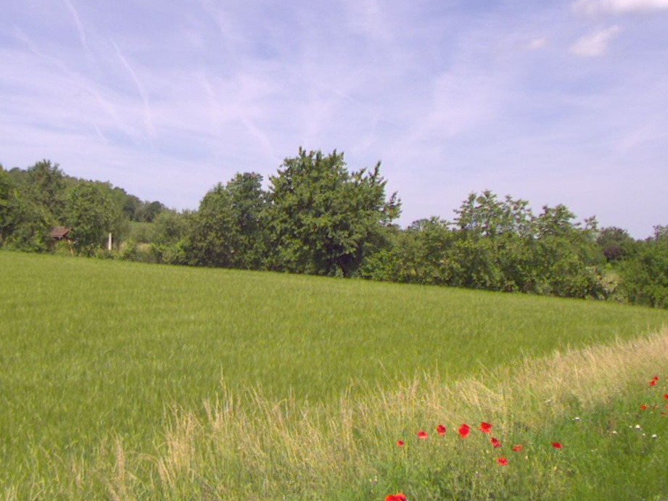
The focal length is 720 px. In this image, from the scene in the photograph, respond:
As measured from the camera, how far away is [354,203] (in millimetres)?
51244

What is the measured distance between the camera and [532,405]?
1224cm

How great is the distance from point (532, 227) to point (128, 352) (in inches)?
1542

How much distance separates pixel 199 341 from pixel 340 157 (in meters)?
37.8

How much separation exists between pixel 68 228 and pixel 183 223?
973 cm

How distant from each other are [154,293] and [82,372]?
14.5 meters

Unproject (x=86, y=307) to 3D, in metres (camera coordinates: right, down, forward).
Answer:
(-7.46, 1.64, 20.93)

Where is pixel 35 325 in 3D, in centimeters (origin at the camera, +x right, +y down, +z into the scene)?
(-737, 179, 1692)

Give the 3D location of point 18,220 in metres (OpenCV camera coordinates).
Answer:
(-26.37, -2.55, 57.05)

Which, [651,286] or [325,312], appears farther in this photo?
[651,286]

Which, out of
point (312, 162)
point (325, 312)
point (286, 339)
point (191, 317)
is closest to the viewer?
point (286, 339)

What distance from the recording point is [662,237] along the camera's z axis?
50.2 meters

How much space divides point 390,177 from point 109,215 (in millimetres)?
21864

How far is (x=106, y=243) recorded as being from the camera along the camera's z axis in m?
67.4

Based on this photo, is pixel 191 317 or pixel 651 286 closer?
pixel 191 317

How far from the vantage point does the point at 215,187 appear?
180 feet

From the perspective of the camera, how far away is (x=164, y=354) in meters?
14.2

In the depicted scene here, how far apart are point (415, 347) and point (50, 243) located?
4749 cm

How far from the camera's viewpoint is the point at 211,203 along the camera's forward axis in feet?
175

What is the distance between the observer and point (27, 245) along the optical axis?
5562 centimetres

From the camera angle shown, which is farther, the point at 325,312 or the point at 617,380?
the point at 325,312

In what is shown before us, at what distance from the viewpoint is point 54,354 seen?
13.1 m

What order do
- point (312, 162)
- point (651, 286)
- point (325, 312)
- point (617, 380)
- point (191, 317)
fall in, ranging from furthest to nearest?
point (312, 162) > point (651, 286) > point (325, 312) > point (191, 317) > point (617, 380)
